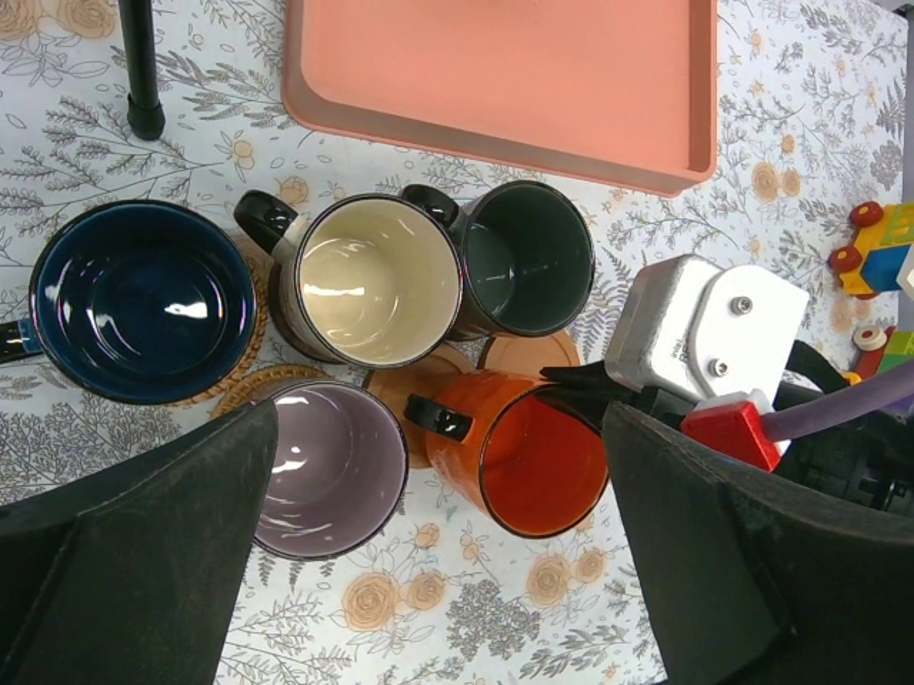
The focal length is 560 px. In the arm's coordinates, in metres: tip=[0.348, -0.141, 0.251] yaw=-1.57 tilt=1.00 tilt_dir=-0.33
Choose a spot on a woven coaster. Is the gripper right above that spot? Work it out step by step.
Woven coaster: at (280, 371)
Going straight down, the gripper lands at: (315, 395)
Offset right in the image ≈ -0.001 m
Offset up in the image ≈ 0.011 m
Image right, in the arm's axes = (cos(yaw), sin(yaw)) = (cos(-1.57), sin(-1.57)) = (0.001, -1.000)
Image up, in the arm's axes = (-sin(yaw), cos(yaw)) = (1.000, 0.001)
Move = offset right × image right + offset up × image up = -0.001 × (0.001, -1.000) + 0.011 × (1.000, 0.001) = (0.011, 0.001) m
Goal = tip + move = (0.348, -0.141) + (0.011, 0.001) = (0.359, -0.140) m
Distance to move = √(0.011² + 0.001²) = 0.011 m
Lined up (within 0.02 m)? 0.011 < 0.02, so yes
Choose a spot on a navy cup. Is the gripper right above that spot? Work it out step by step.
Navy cup: at (140, 291)
Going straight down, the gripper lands at: (315, 395)
Offset right in the image ≈ -0.080 m
Offset up in the image ≈ 0.055 m
Image right, in the arm's axes = (cos(yaw), sin(yaw)) = (cos(-1.57), sin(-1.57)) = (0.001, -1.000)
Image up, in the arm's axes = (-sin(yaw), cos(yaw)) = (1.000, 0.001)
Move = offset right × image right + offset up × image up = -0.080 × (0.001, -1.000) + 0.055 × (1.000, 0.001) = (0.055, 0.080) m
Goal = tip + move = (0.348, -0.141) + (0.055, 0.080) = (0.403, -0.061) m
Distance to move = √(0.055² + 0.080²) = 0.097 m
Lined up (within 0.02 m)? 0.097 ≥ 0.02, so no
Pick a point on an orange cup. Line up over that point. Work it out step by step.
Orange cup: at (511, 453)
Going straight down, the gripper lands at: (315, 395)
Offset right in the image ≈ 0.142 m
Offset up in the image ≈ -0.042 m
Image right, in the arm's axes = (cos(yaw), sin(yaw)) = (cos(-1.57), sin(-1.57)) = (0.001, -1.000)
Image up, in the arm's axes = (-sin(yaw), cos(yaw)) = (1.000, 0.001)
Move = offset right × image right + offset up × image up = 0.142 × (0.001, -1.000) + (-0.042) × (1.000, 0.001) = (-0.042, -0.142) m
Goal = tip + move = (0.348, -0.141) + (-0.042, -0.142) = (0.306, -0.283) m
Distance to move = √((-0.042)² + (-0.142)²) = 0.148 m
Already lined up (within 0.02 m)? 0.148 ≥ 0.02, so no
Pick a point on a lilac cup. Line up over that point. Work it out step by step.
Lilac cup: at (340, 464)
Going straight down, the gripper lands at: (315, 395)
Offset right in the image ≈ 0.035 m
Offset up in the image ≈ -0.047 m
Image right, in the arm's axes = (cos(yaw), sin(yaw)) = (cos(-1.57), sin(-1.57)) = (0.001, -1.000)
Image up, in the arm's axes = (-sin(yaw), cos(yaw)) = (1.000, 0.001)
Move = offset right × image right + offset up × image up = 0.035 × (0.001, -1.000) + (-0.047) × (1.000, 0.001) = (-0.047, -0.035) m
Goal = tip + move = (0.348, -0.141) + (-0.047, -0.035) = (0.301, -0.176) m
Distance to move = √((-0.047)² + (-0.035)²) = 0.059 m
Already lined up (within 0.02 m)? 0.059 ≥ 0.02, so no
